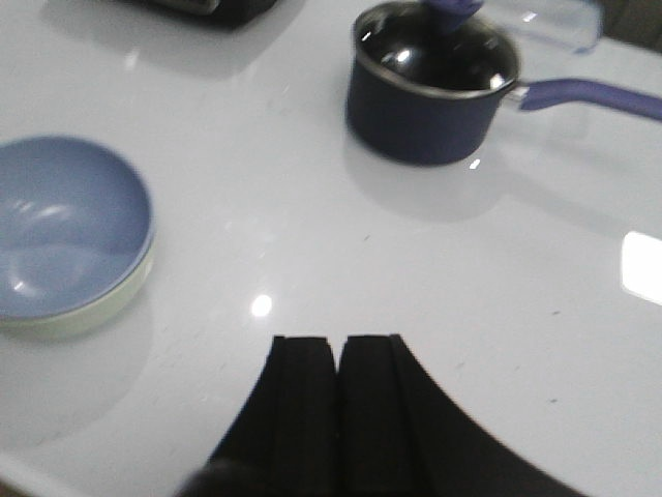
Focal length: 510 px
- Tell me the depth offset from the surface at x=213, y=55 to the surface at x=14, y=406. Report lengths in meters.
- Roughly -0.298m.
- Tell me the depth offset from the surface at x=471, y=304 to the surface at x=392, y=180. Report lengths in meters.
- Roughly 0.090m.
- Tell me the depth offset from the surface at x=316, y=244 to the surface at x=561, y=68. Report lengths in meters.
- Roughly 0.107m.
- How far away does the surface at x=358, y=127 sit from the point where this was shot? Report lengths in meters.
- Estimated at 0.542m.
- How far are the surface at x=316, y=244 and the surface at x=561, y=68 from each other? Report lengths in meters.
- Looks like 0.340m.
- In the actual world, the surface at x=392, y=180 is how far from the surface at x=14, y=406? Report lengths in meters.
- About 0.365m apart.
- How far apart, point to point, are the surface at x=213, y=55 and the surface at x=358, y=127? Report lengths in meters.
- Looks like 0.219m.
